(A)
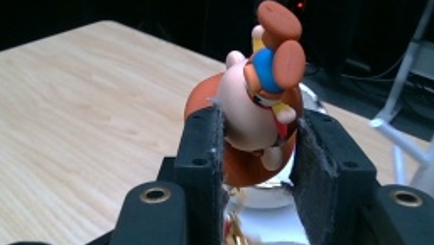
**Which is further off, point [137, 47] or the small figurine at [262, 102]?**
point [137, 47]

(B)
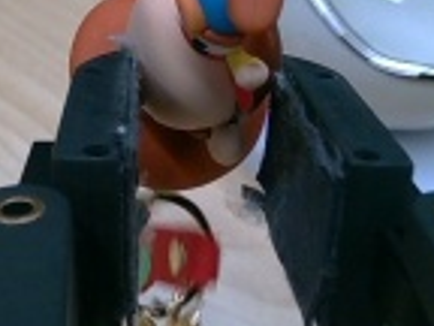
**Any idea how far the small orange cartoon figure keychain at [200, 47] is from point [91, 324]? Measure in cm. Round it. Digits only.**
4

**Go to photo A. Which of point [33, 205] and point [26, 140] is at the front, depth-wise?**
point [33, 205]

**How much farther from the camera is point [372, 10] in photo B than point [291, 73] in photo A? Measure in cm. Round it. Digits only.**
23

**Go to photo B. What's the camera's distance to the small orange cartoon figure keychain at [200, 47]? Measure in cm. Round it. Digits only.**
10

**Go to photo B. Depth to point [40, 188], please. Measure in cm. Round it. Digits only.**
7

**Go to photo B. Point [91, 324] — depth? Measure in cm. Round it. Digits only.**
8

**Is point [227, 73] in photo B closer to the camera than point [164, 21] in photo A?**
yes

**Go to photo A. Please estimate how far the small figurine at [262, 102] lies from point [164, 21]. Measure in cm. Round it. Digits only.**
170

